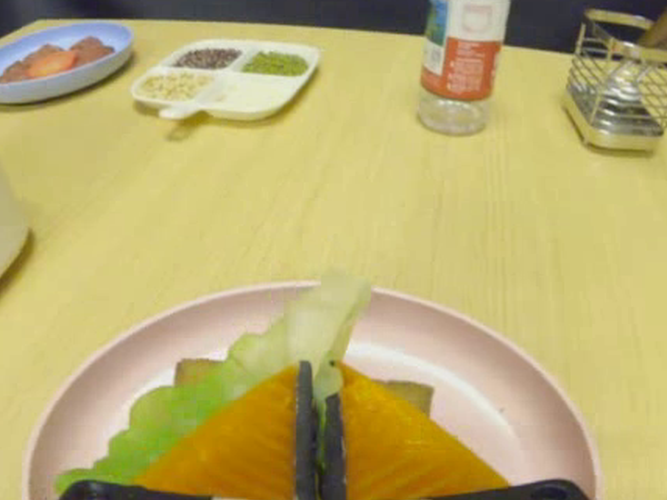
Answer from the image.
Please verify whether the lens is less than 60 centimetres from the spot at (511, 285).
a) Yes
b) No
a)
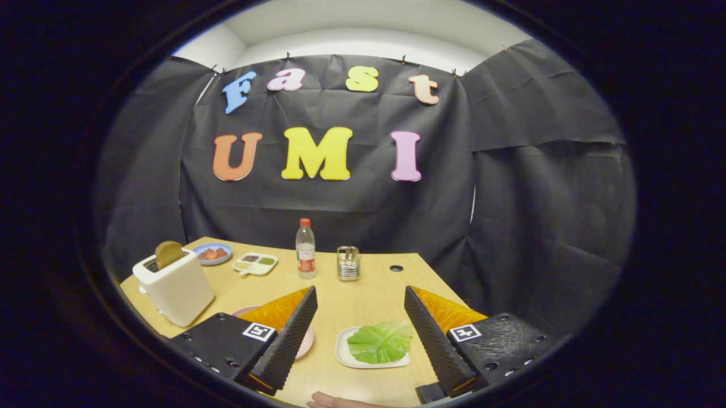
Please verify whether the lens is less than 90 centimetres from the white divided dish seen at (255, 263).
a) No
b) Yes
b)
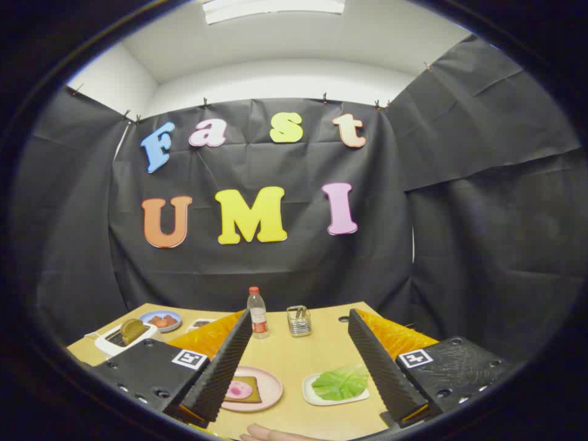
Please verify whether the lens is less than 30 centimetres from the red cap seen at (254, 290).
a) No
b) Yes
a)
